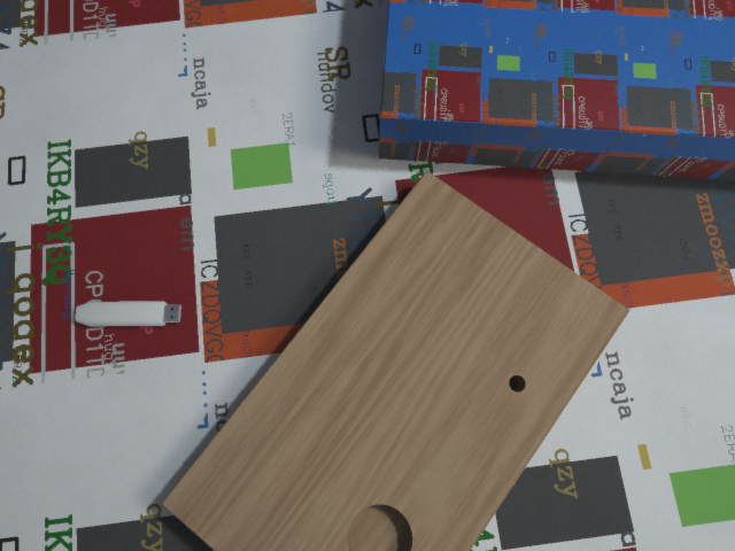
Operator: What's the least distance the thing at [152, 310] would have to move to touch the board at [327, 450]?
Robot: roughly 4.9 centimeters
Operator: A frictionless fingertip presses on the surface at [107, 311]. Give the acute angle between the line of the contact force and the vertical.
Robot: roughly 0°
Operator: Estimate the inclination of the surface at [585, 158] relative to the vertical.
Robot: roughly 0°
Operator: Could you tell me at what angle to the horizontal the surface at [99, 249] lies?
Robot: roughly 0°
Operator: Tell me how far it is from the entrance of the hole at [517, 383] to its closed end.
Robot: roughly 1.4 centimeters
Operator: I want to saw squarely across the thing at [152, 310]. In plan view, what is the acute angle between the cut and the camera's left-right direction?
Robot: roughly 89°
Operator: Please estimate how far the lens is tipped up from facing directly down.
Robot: roughly 14°
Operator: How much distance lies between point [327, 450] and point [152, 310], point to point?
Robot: roughly 10.2 centimeters
